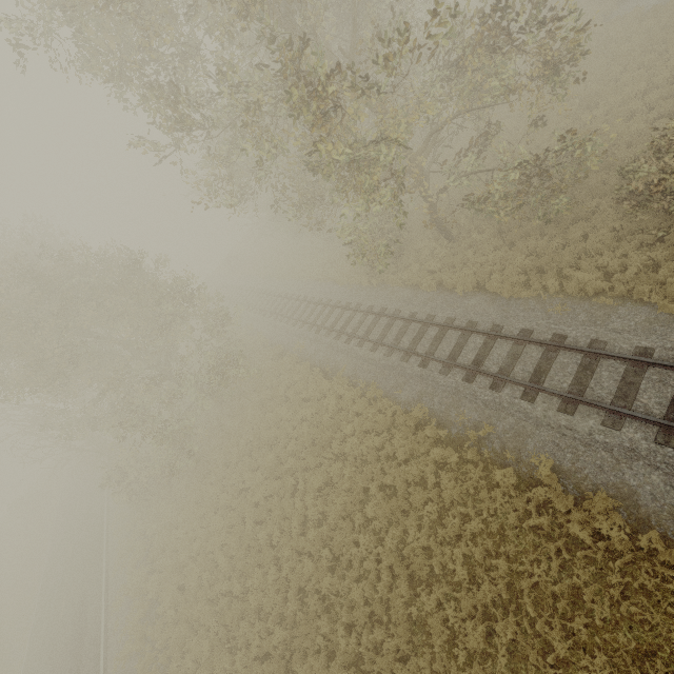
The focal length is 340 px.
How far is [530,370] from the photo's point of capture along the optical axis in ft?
35.2

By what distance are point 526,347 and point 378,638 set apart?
984 cm

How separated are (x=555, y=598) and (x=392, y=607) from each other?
439 centimetres

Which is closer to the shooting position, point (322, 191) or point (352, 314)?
point (322, 191)

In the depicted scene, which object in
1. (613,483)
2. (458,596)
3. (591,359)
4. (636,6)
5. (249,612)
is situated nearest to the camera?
(613,483)

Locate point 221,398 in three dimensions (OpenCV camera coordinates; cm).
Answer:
(-803, 429, 2347)

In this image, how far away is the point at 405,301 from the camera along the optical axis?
1691 cm

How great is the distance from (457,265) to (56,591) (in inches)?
1323

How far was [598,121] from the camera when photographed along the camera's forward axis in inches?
612

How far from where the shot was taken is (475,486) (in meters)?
10.5

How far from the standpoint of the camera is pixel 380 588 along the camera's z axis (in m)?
10.2

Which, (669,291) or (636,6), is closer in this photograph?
(669,291)

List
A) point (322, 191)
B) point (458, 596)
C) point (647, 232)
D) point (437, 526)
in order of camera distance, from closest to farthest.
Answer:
point (458, 596), point (437, 526), point (647, 232), point (322, 191)

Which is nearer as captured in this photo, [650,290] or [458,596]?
[458,596]

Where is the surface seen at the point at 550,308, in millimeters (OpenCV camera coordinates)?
(7411, -1006, 11711)

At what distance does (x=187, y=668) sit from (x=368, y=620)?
351 inches

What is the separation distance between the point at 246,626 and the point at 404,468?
8.22 m

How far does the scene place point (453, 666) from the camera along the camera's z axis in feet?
27.0

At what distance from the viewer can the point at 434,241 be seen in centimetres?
1789

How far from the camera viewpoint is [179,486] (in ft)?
68.5

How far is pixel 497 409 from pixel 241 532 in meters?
12.5

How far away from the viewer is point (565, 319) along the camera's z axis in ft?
36.4

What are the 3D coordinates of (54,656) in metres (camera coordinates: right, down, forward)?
(-15.86, 17.93, 18.91)
